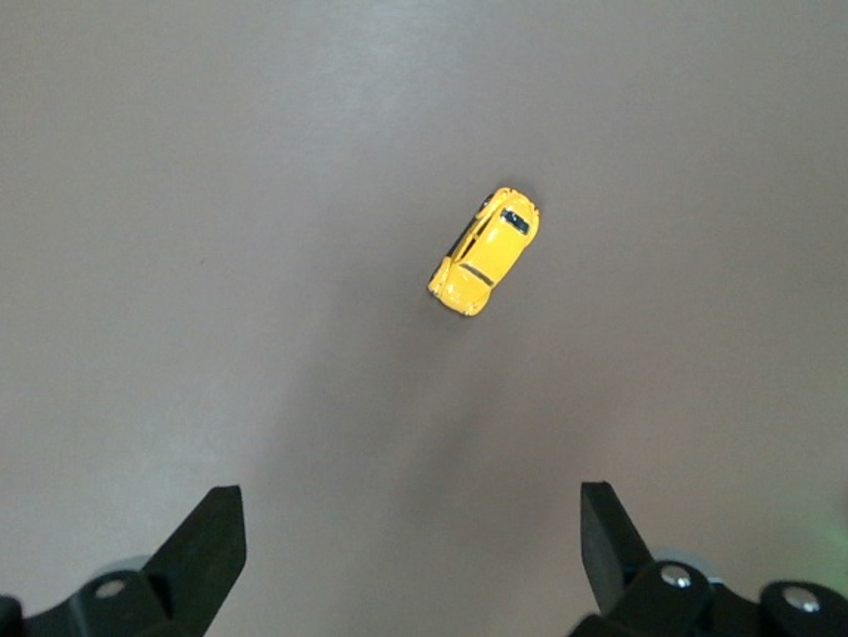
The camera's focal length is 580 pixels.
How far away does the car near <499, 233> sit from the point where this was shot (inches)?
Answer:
Somewhere near 17.4 in.
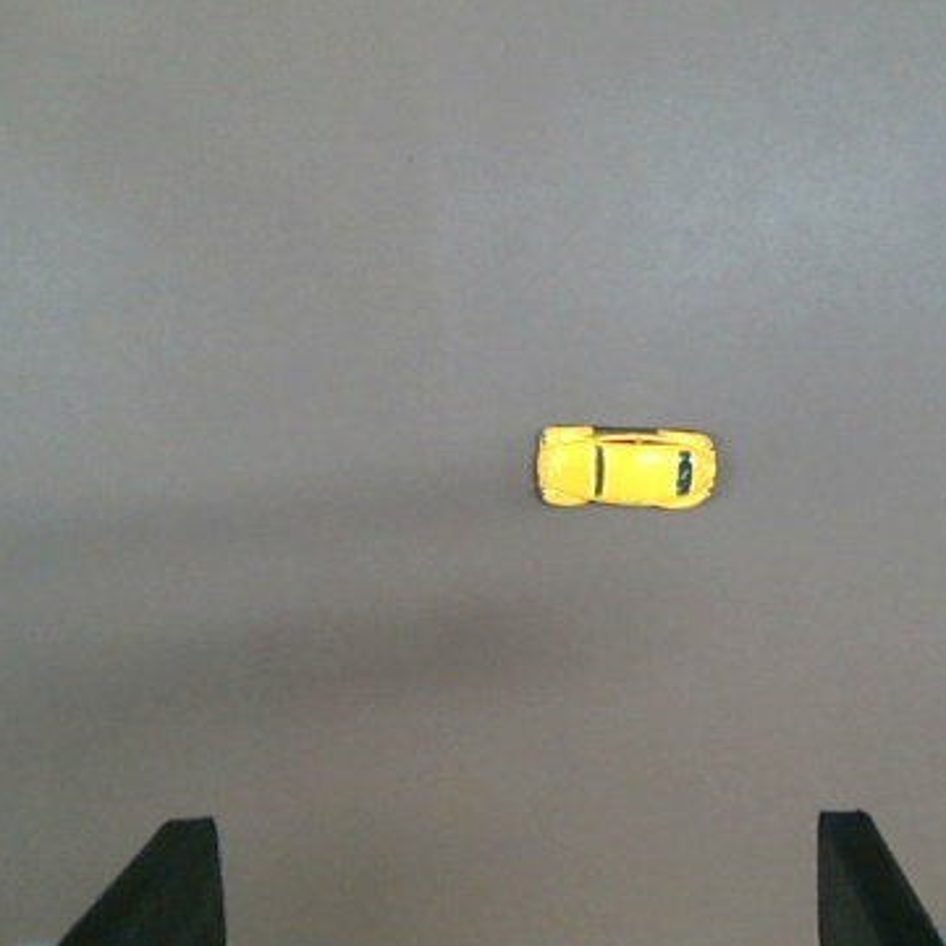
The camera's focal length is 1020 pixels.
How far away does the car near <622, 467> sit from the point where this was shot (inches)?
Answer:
Somewhere near 23.5 in.
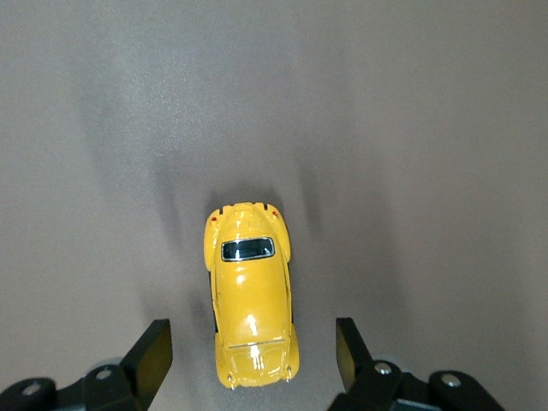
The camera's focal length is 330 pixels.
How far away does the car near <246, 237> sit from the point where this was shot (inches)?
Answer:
Somewhere near 6.9 in.
